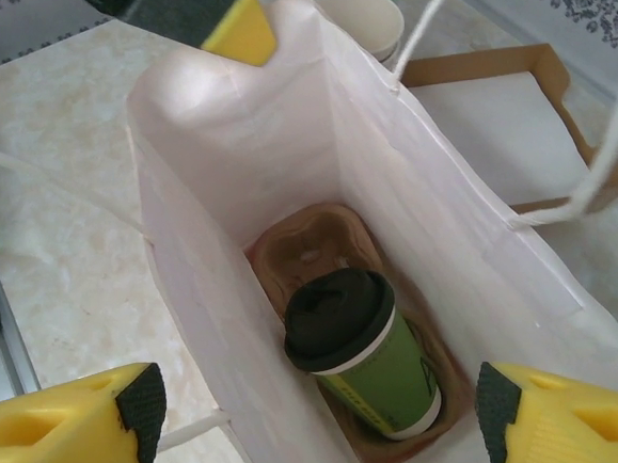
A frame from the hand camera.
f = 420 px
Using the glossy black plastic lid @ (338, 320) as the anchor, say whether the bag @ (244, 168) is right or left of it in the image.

left

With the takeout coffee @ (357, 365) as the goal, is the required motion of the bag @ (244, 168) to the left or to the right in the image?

right

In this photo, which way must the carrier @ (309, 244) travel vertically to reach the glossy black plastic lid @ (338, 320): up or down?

down

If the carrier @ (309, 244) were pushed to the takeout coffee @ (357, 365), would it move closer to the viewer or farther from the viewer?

closer

